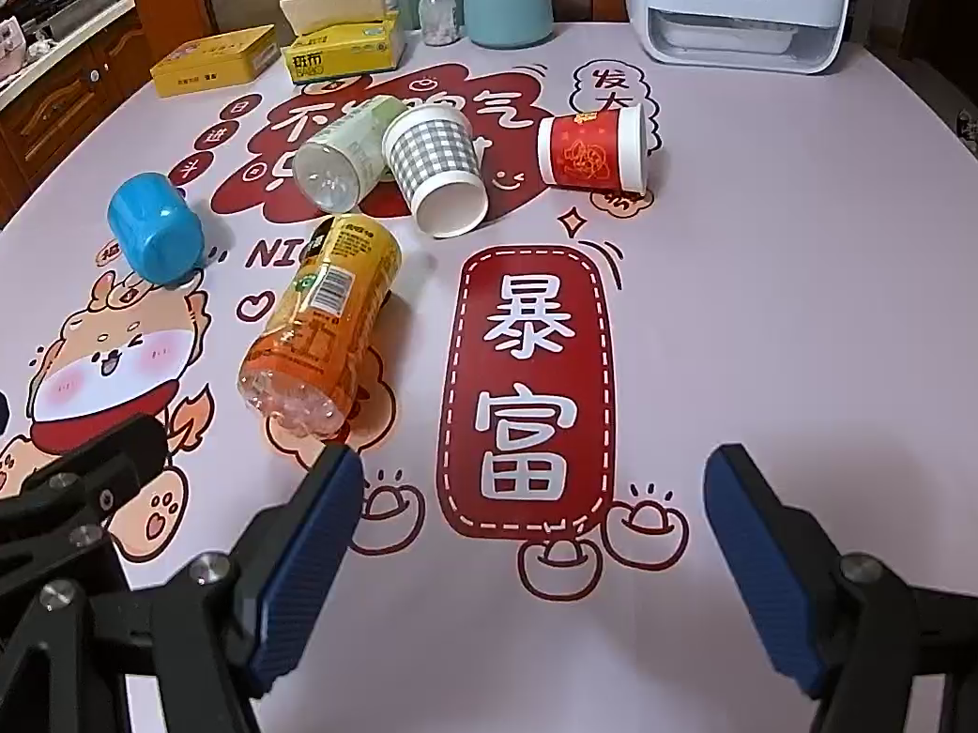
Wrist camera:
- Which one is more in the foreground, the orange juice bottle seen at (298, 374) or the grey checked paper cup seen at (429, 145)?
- The orange juice bottle
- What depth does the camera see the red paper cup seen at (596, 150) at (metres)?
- 0.401 metres
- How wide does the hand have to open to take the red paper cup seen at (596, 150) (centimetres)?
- 8.0 centimetres
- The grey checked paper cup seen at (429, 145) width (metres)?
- 0.059 metres
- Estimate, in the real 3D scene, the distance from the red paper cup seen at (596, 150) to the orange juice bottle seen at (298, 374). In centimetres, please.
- 25.6 centimetres
